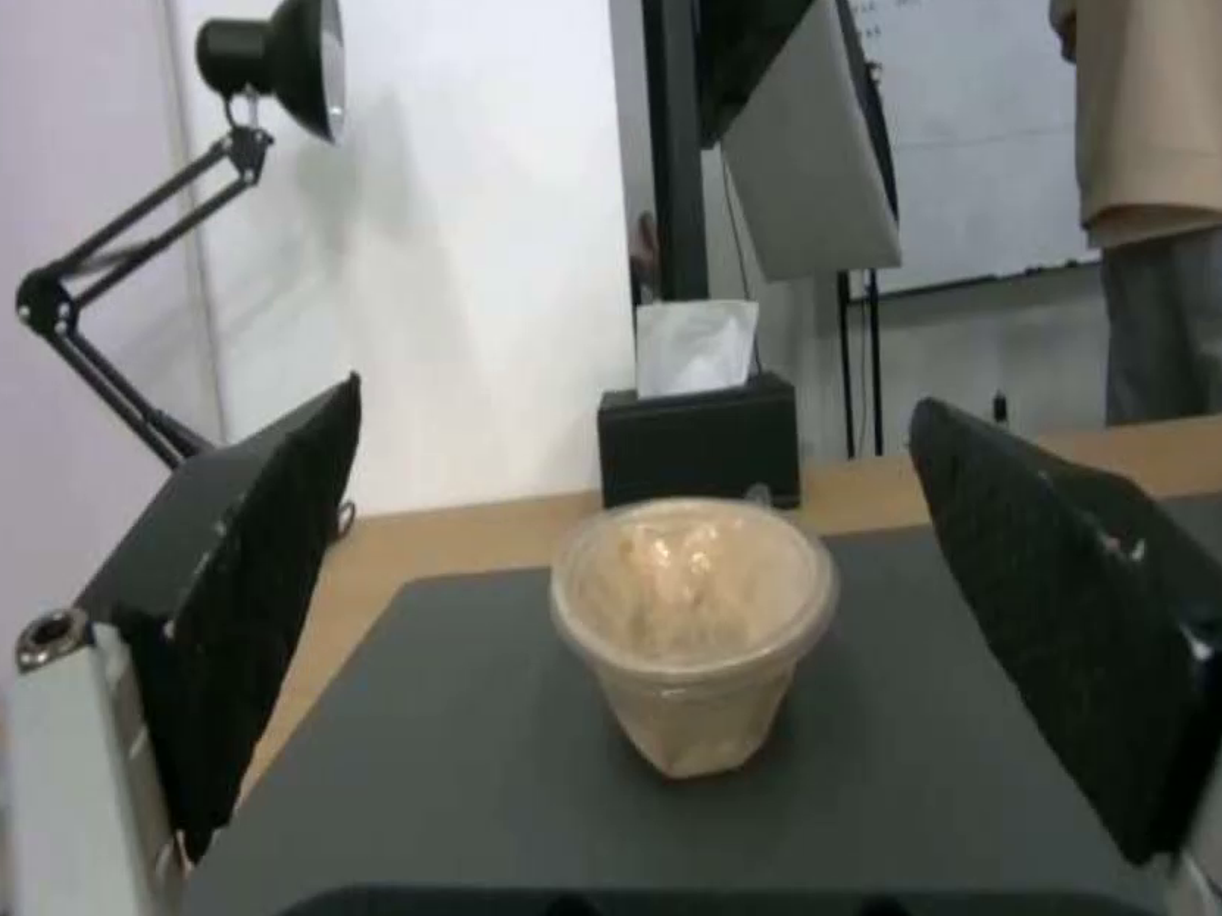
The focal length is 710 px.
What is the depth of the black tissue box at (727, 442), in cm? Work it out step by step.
Physical size ≈ 19.8 cm
Edges: (601, 447), (798, 440)
Size in pixels = √((798 - 601)² + (447 - 440)²) = 197 px
Depth = focal length × physical size / size in pixels = 710 × 19.8 / 197 = 71.4 cm
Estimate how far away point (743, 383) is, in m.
0.760
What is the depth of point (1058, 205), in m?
2.629
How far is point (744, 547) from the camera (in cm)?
46.1
